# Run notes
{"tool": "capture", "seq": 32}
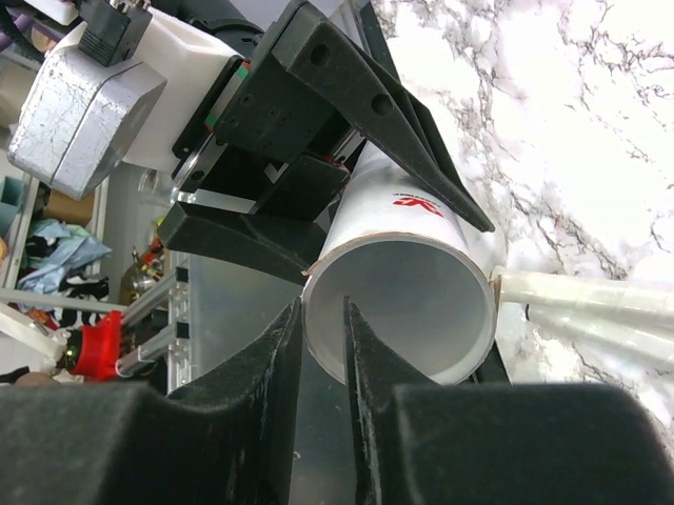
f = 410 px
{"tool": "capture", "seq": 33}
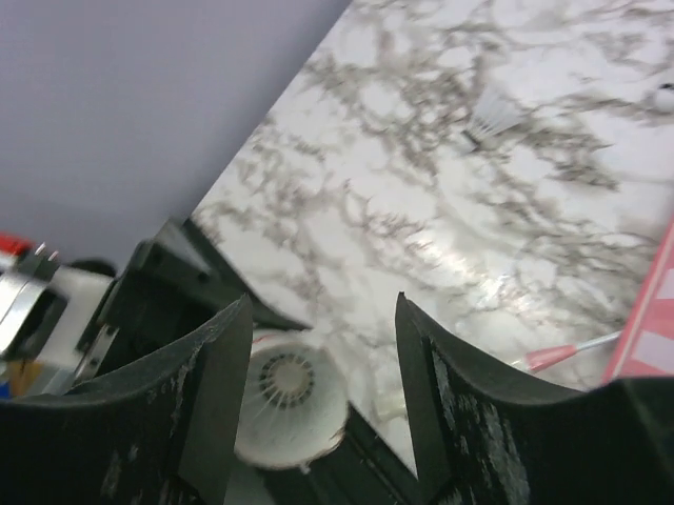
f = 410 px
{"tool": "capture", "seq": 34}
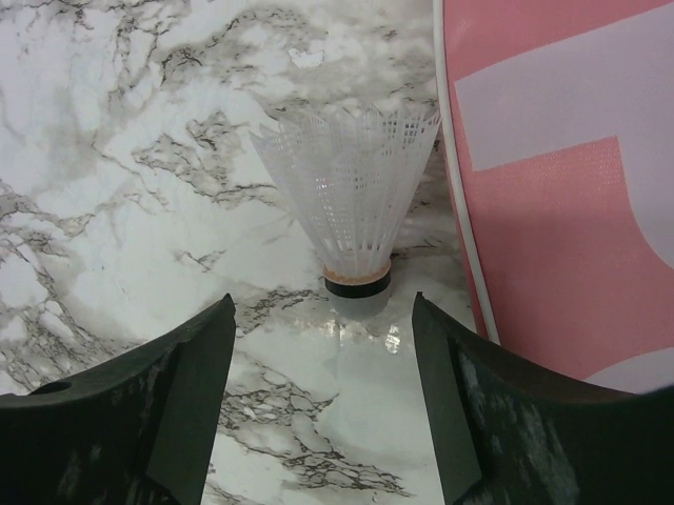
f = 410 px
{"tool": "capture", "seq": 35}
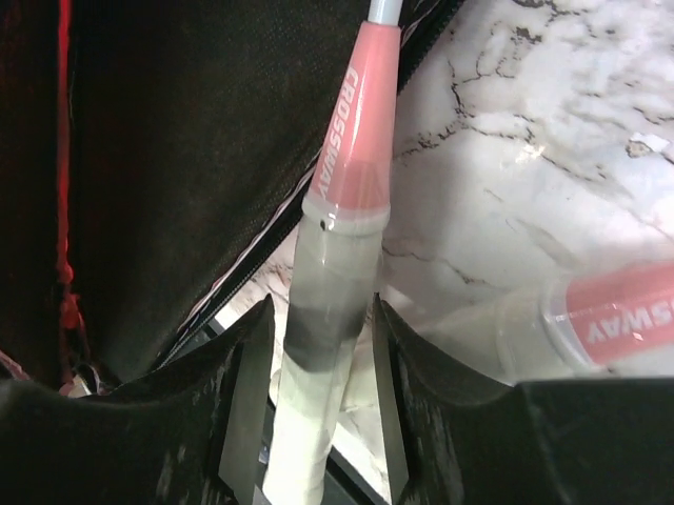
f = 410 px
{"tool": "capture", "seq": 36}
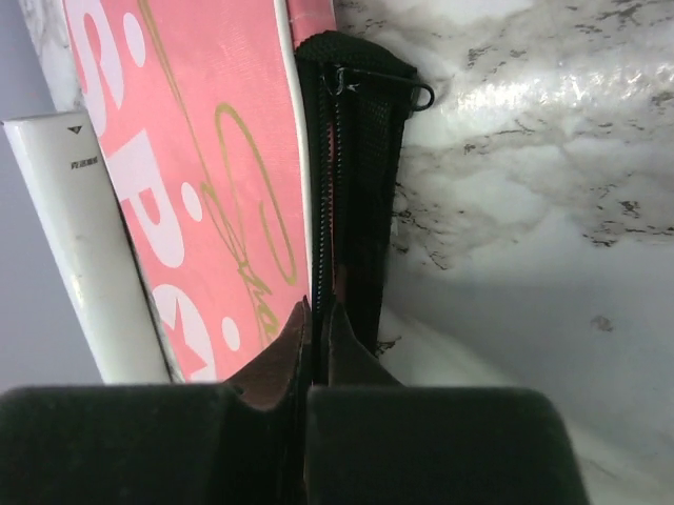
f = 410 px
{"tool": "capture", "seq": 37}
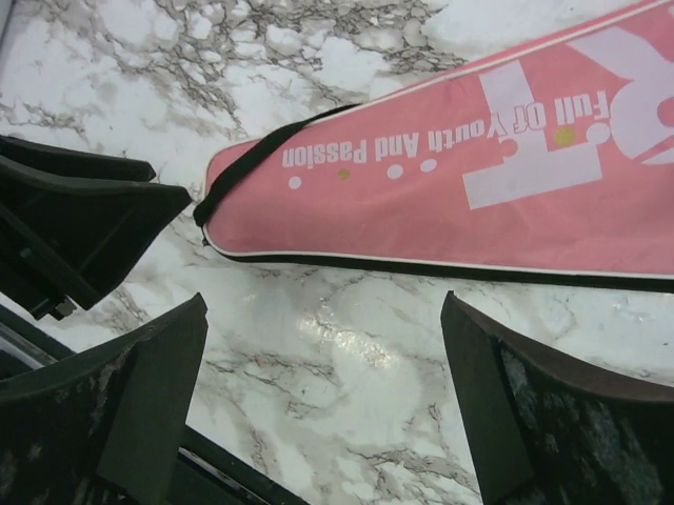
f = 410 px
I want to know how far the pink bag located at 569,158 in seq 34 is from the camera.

Roughly 113 mm.

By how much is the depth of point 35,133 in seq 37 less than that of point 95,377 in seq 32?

438 mm.

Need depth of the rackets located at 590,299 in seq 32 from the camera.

Roughly 294 mm.

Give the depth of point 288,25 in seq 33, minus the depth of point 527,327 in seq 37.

424 mm.

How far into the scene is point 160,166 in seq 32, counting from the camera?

Roughly 176 mm.

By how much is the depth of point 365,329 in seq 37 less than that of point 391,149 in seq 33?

260 mm.

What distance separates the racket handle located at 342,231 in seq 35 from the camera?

Roughly 111 mm.

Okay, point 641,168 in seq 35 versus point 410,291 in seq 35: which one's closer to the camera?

Point 641,168 in seq 35.

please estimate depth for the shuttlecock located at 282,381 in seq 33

Roughly 221 mm.

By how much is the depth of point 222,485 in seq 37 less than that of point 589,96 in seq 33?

105 mm.

